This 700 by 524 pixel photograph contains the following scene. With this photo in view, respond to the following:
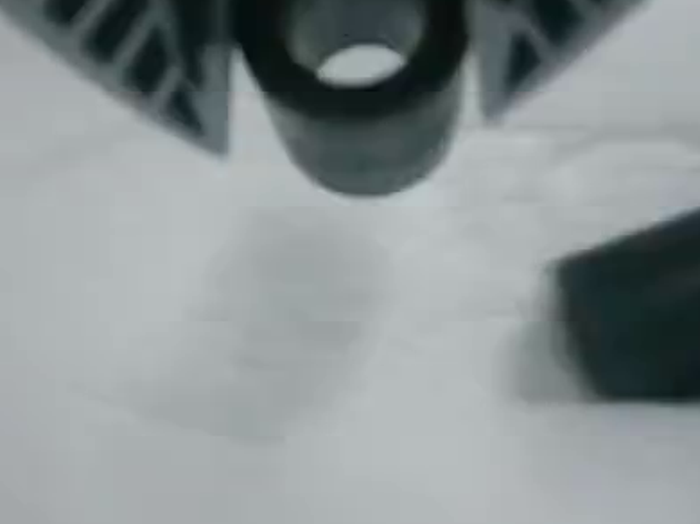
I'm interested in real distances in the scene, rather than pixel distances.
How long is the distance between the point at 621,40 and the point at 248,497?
13.8 cm

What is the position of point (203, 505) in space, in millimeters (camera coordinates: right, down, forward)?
(-35, 59, 194)

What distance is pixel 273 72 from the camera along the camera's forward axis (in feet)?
0.271

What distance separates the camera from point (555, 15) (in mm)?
73

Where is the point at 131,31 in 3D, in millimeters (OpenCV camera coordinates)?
(-20, -21, 72)

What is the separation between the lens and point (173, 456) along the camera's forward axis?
19.5 centimetres

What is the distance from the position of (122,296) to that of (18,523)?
6.2 cm

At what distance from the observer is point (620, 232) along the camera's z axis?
0.190 meters

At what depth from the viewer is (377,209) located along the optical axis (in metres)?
0.194

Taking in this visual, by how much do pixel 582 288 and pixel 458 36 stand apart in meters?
0.093

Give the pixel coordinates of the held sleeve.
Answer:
(349, 160)

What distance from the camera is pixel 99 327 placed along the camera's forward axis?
0.198 m

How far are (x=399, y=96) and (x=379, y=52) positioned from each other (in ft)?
0.394

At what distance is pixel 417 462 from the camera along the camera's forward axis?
0.625ft

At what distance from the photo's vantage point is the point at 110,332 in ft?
0.649
